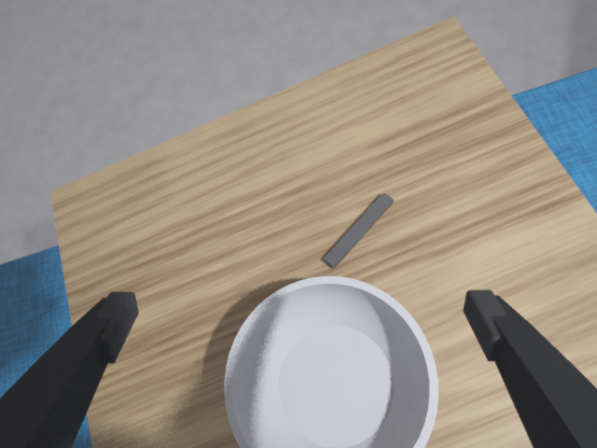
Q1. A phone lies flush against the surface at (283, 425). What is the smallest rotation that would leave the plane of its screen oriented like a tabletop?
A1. Approx. 40 deg

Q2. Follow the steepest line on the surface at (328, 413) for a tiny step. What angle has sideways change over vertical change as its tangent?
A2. Approx. 90 deg

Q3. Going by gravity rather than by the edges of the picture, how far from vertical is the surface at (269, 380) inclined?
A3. Approx. 48 deg

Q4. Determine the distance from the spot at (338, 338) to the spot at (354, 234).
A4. Approx. 7.2 cm

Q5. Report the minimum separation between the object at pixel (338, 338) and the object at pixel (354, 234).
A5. Approx. 2.7 cm

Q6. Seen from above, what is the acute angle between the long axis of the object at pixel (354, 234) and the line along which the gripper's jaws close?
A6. Approx. 47 deg

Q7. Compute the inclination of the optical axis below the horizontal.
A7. Approx. 66 deg

